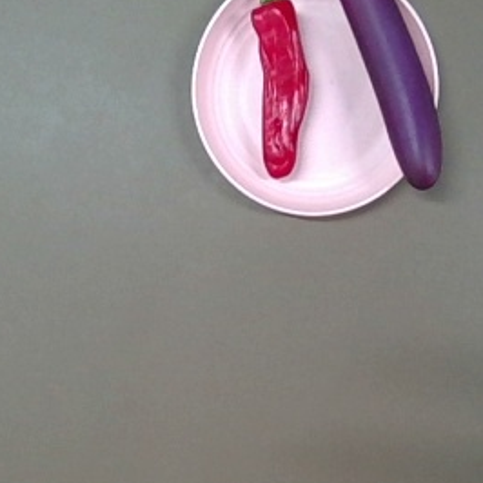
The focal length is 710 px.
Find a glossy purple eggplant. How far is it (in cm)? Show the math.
Position in the image: (385, 44)
Edge pixels: (360, 47), (406, 30)
Apparent size = √((406 - 360)² + (47 - 30)²) = 49 px
Physical size ≈ 3.6 cm
Depth = focal length × physical size / apparent size = 710 × 3.6 / 49 = 52.2 cm
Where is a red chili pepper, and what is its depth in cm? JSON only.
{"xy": [276, 22], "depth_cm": 55.4}
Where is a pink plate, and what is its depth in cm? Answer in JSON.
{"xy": [345, 171], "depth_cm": 59.1}
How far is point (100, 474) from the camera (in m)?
0.639
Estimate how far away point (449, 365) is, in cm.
62.3
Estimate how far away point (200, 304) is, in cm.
61.5
